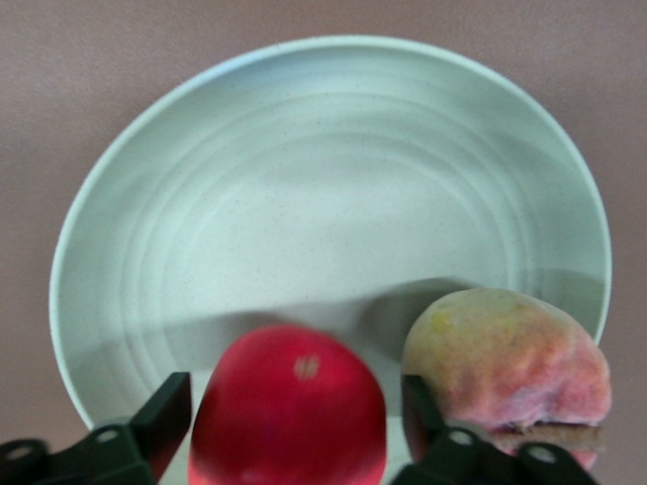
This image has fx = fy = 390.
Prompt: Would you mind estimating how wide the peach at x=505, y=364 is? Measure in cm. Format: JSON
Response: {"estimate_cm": 4.9}

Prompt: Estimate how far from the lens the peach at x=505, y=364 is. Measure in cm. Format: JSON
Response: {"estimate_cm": 13.0}

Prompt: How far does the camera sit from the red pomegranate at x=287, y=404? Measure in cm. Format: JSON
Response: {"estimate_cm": 12.8}

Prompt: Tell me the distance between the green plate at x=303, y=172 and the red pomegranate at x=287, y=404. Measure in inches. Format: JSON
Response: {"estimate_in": 3.4}

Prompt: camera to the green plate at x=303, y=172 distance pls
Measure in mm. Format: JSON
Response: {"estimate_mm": 159}

